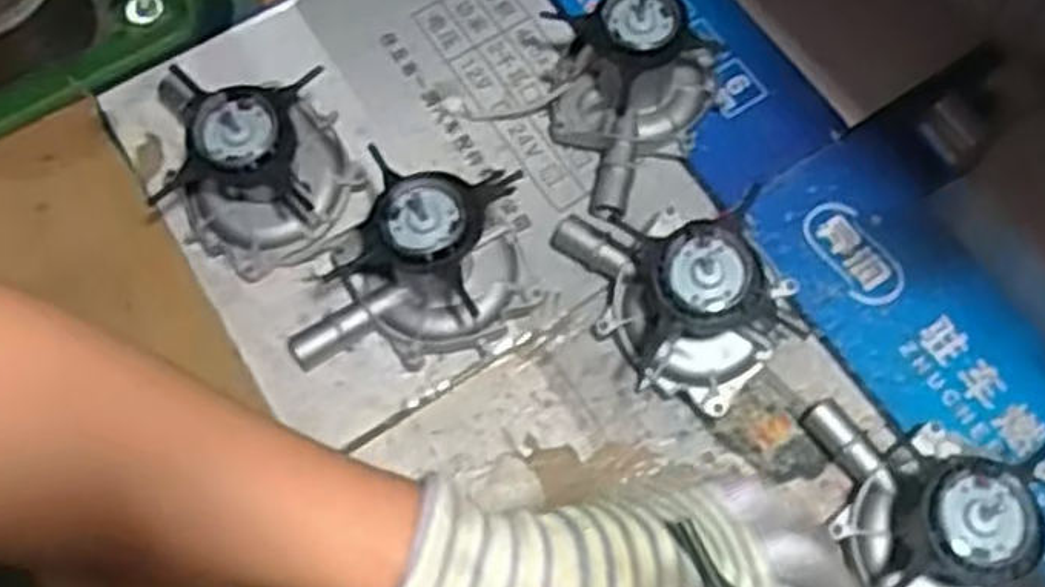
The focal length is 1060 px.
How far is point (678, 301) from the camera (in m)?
0.61
